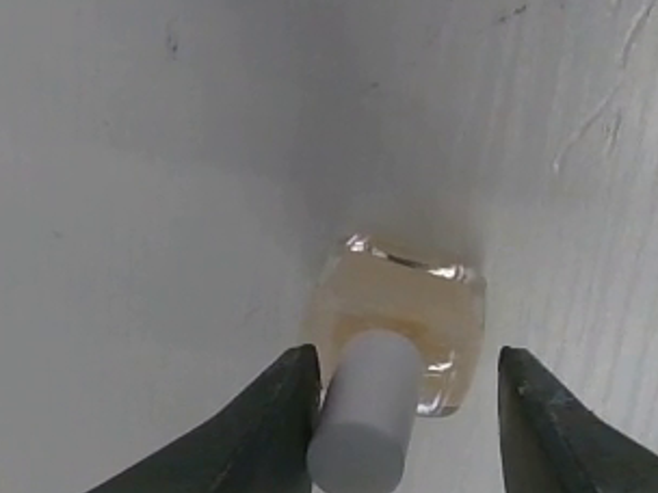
### Give me the depth of the surface at (27, 433). Reply in plain English.
22.7 cm.

### Range to the surface at (232, 379)? Reply in plain English.
Maybe 20.8 cm.

### Is the surface at (22, 271) nearer the camera than the surface at (403, 195), or is it the reverse? Reply in plain English.
It's the surface at (403, 195).

### what depth is the surface at (351, 40) at
Reply in plain English.
Approximately 17.3 cm.

